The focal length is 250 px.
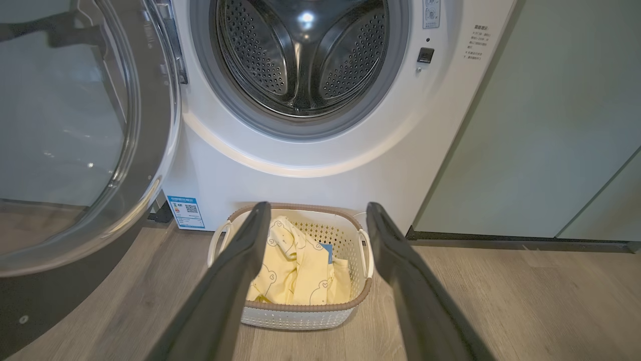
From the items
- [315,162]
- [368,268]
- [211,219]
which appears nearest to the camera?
[368,268]

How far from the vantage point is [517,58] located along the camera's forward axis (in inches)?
14.56

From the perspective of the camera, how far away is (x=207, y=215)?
620 millimetres

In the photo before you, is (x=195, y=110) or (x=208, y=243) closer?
(x=195, y=110)

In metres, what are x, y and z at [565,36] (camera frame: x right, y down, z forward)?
(0.377, -0.211, 0.347)

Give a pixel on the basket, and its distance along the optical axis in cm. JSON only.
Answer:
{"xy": [300, 307], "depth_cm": 40.8}

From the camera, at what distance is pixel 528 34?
0.348 meters

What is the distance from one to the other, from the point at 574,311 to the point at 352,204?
632mm

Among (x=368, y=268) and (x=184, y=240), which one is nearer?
(x=368, y=268)

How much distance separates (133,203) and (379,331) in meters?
0.508

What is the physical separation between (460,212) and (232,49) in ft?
1.975

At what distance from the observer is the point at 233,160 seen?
506 millimetres

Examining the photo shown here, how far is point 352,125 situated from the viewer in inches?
18.70

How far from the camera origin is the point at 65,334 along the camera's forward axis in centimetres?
47.0

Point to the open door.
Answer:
(74, 135)

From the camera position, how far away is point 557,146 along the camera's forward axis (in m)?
0.471

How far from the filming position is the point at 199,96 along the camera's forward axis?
438 millimetres

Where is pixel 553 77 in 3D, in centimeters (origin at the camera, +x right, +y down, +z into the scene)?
(39.2, -16.1, 38.7)

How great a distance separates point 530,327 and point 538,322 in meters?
0.032
